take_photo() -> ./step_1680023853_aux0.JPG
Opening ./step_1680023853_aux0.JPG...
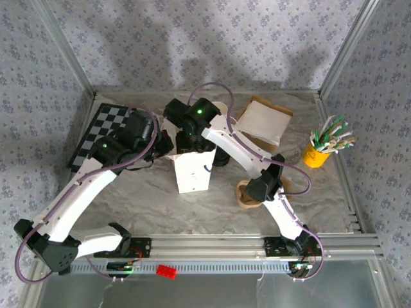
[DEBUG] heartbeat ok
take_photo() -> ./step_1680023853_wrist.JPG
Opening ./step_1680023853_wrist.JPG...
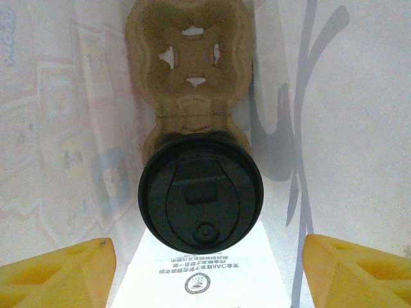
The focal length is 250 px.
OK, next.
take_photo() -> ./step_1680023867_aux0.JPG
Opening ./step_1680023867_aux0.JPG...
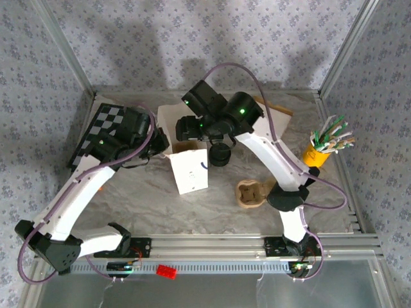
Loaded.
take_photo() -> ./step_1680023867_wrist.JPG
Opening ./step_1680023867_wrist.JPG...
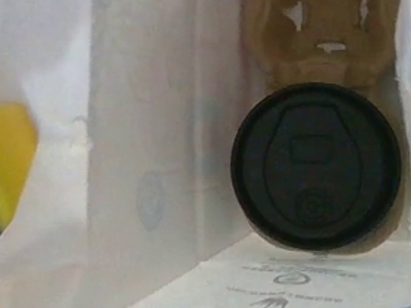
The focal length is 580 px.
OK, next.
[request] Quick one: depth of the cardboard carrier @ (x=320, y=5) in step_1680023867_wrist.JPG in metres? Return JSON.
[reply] {"answer_m": 0.392}
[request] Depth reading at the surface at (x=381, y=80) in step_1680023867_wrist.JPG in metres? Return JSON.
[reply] {"answer_m": 0.385}
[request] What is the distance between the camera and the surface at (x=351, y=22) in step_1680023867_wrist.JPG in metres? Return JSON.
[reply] {"answer_m": 0.388}
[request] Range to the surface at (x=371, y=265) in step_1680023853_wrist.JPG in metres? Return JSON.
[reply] {"answer_m": 0.071}
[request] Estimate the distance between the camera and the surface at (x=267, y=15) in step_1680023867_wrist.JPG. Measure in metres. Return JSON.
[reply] {"answer_m": 0.371}
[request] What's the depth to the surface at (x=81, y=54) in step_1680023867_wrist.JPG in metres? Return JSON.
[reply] {"answer_m": 0.193}
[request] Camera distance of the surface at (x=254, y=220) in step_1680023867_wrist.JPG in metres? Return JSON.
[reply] {"answer_m": 0.309}
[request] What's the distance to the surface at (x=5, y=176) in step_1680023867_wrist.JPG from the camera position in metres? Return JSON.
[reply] {"answer_m": 0.167}
